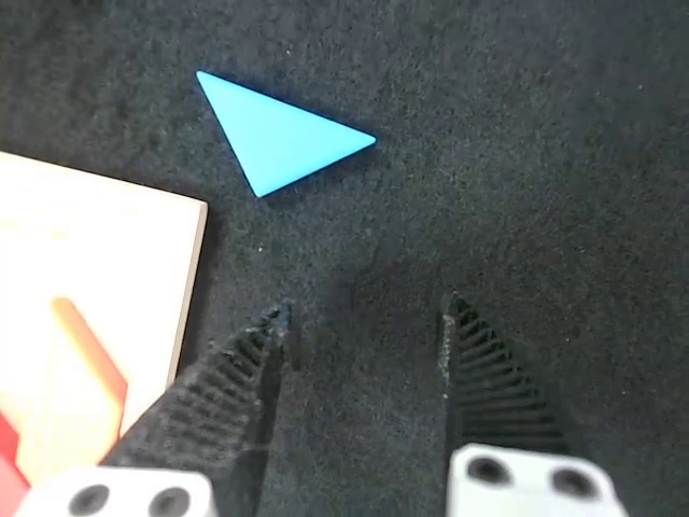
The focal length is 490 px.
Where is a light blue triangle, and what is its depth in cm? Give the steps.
Pixel: (282, 134)
Edge pixels: (253, 192), (287, 103)
Apparent size = √((287 - 253)² + (192 - 103)²) = 95 px
Actual size ≈ 2.4 cm
Distance from the camera = focal length · actual size / apparent size = 490 · 2.4 / 95 = 12.4 cm
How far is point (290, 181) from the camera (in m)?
0.127
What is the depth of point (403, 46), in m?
0.131
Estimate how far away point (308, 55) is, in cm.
13.0
